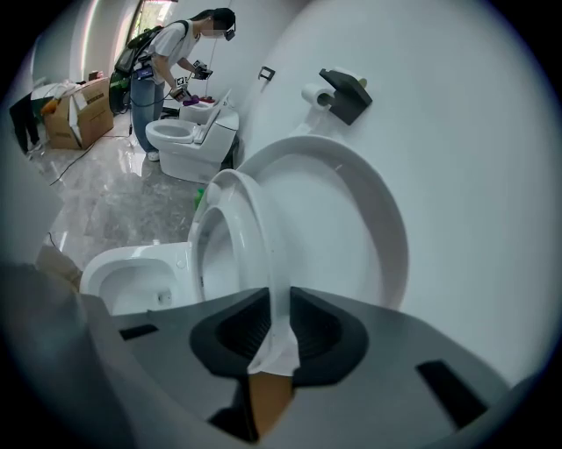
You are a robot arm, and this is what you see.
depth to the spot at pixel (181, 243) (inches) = 17.1
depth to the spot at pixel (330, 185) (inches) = 5.8
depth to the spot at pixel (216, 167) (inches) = 41.2
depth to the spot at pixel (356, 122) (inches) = 10.6
